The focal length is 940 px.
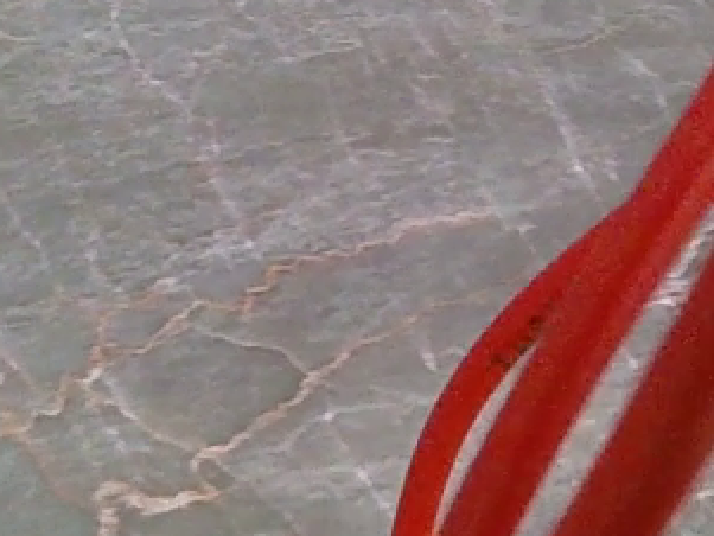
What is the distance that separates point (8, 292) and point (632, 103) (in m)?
0.10

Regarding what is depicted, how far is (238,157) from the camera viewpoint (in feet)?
0.45

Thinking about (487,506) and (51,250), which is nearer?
(487,506)

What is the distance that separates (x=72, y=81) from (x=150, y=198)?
0.02 m

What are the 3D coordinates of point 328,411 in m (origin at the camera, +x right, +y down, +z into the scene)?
(-0.004, 0.019, 0.125)

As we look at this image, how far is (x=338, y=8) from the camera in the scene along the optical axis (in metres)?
0.15

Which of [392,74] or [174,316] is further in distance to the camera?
[392,74]

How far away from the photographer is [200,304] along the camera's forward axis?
5.00 inches

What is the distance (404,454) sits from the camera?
0.409 ft

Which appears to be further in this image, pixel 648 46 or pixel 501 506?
pixel 648 46

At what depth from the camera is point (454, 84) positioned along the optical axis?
151 mm

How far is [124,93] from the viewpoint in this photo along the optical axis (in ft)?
0.45

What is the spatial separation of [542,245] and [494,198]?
0.41 inches

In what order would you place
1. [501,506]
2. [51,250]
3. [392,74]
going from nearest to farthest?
[501,506] < [51,250] < [392,74]

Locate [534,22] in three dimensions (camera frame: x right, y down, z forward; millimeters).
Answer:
(31, -43, 159)

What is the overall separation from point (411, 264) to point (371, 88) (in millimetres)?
30

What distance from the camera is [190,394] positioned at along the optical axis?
0.12 meters

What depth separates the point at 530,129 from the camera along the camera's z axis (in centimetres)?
15.0

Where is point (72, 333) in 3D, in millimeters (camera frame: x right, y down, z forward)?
(-36, 8, 122)

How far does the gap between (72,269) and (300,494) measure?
0.138 feet

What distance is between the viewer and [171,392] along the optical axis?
12.2cm

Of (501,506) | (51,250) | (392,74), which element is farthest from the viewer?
(392,74)

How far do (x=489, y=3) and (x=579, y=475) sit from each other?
8.1 centimetres
